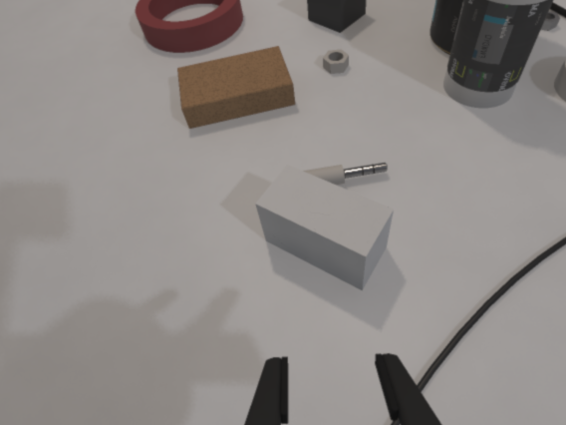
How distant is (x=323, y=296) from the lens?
0.229m

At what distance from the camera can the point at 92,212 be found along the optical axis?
284 millimetres

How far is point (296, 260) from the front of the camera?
0.244 metres

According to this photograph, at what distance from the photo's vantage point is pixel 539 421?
0.602 feet

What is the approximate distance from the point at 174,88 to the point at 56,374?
237 millimetres

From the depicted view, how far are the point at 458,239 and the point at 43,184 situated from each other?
0.960ft

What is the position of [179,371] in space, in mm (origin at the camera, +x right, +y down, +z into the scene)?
(-54, 83, 215)

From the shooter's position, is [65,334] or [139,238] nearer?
[65,334]

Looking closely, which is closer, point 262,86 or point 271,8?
point 262,86

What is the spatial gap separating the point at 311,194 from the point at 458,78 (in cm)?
16.1

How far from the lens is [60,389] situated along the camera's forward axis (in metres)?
0.217

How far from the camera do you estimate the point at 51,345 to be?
23.2 cm

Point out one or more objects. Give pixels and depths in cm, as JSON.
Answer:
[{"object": "box", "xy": [234, 87], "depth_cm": 31.2}, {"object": "bottle", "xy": [498, 30], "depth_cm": 25.1}, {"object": "plug", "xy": [342, 175], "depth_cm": 26.4}, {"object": "nut", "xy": [336, 61], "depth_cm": 33.5}, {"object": "block", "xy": [325, 224], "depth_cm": 20.9}]

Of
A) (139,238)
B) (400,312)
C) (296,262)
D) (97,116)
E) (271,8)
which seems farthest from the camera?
(271,8)

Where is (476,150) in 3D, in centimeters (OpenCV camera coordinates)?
(13.5, -4.3, 27.8)

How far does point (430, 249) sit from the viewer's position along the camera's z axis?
0.782 feet

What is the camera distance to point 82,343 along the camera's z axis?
0.230 meters

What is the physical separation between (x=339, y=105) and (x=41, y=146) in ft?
0.791
